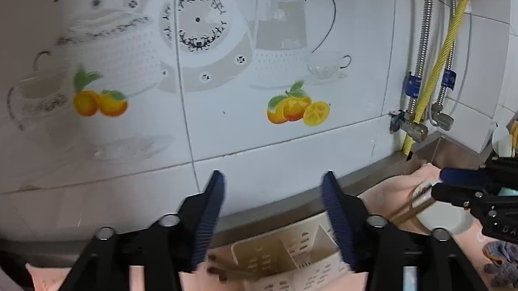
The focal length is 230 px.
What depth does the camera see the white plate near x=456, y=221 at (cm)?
37.0 centimetres.
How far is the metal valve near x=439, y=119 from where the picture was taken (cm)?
42.9 centimetres.
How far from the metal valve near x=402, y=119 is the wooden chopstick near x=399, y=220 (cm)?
23.3 centimetres.
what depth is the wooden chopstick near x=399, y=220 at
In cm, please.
23.9 centimetres.
